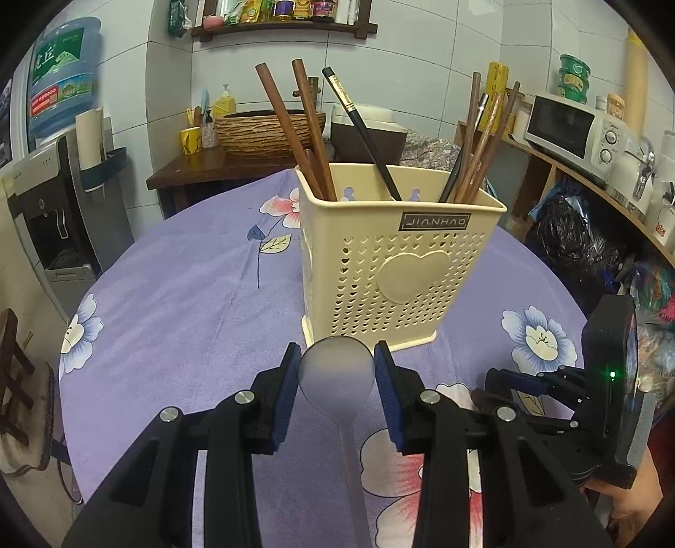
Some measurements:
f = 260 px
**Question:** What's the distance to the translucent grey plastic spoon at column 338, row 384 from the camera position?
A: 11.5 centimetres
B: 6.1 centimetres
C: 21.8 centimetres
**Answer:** A

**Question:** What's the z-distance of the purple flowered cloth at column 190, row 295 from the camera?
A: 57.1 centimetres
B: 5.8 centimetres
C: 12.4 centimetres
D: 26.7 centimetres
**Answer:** D

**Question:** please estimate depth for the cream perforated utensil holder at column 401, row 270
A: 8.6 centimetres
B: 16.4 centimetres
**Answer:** B

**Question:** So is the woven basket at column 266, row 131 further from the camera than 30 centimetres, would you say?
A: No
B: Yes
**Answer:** B

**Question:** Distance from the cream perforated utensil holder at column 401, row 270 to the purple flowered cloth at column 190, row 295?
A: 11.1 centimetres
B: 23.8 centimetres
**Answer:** B

